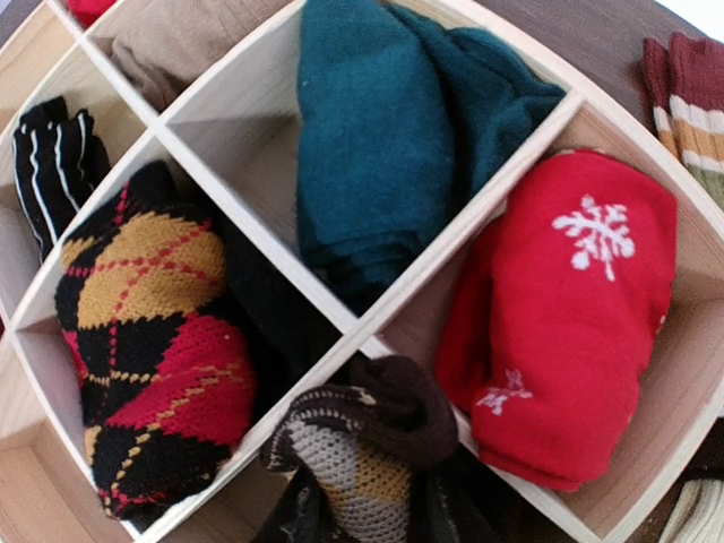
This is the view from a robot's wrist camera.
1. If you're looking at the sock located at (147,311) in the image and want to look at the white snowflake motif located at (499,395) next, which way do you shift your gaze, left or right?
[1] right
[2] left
1
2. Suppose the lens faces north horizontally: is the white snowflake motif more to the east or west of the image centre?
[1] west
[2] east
2
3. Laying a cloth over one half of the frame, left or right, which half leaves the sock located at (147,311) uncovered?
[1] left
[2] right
2
